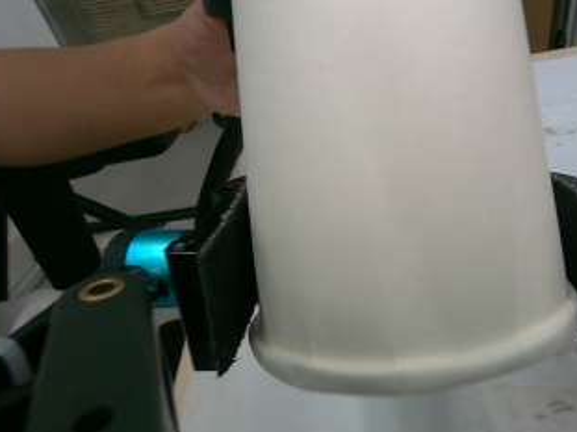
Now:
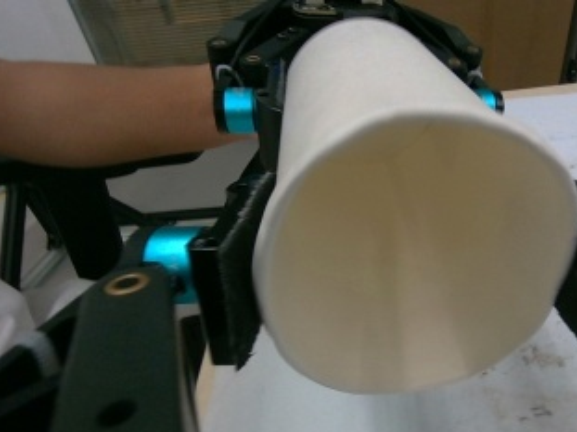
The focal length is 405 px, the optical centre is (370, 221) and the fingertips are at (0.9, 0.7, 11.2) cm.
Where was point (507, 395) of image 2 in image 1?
[520, 390]
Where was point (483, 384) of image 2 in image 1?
[492, 379]
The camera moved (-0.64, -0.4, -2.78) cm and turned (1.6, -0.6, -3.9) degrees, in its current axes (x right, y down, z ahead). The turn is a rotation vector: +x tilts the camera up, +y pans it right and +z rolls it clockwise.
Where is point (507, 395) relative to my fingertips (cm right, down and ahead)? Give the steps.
Same point in image 1: (520, 390)
Lens distortion: small
Corrected for the turn = (520, 390) rotated by (-1.6, 0.6, 3.9) degrees = (514, 414)
Disparity in y = 414 − 395 = 19 px
Pixels from centre = 414 − 221 = 193 px
Depth = (focal length × move down − pixels from centre × move ahead) ÷ disparity = (405 × (-0.4) − 193 × (-2.78)) ÷ 19 = (-162 − (-536.54)) ÷ 19 = 374.54 ÷ 19 = 19.7 cm
Right of the camera = (x − centre x) × depth ÷ focal length = (507 − 370) × 19.7 ÷ 405 = 6.7 cm
Down from the camera = (y − centre y) × depth ÷ focal length = (395 − 221) × 19.7 ÷ 405 = 8.5 cm
Offset = (right, down, depth) − fingertips = (6.7, 8.5, 19.7) − (0.9, 0.7, 11.2) = (5.8, 7.8, 8.5) cm
Between the fingers? no
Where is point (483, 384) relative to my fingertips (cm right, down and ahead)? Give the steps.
Same point in image 1: (492, 379)
Lens distortion: small
Corrected for the turn = (492, 379) rotated by (-1.6, 0.6, 3.9) degrees = (486, 401)
Disparity in y = 401 − 384 = 17 px
Pixels from centre = 401 − 221 = 180 px
Depth = (focal length × move down − pixels from centre × move ahead) ÷ disparity = (405 × (-0.4) − 180 × (-2.78)) ÷ 17 = (-162 − (-500.4)) ÷ 17 = 338.4 ÷ 17 = 19.9 cm
Right of the camera = (x − centre x) × depth ÷ focal length = (483 − 370) × 19.9 ÷ 405 = 5.6 cm
Down from the camera = (y − centre y) × depth ÷ focal length = (384 − 221) × 19.9 ÷ 405 = 8.0 cm
Offset = (right, down, depth) − fingertips = (5.6, 8.0, 19.9) − (0.9, 0.7, 11.2) = (4.7, 7.3, 8.7) cm
Between the fingers? no
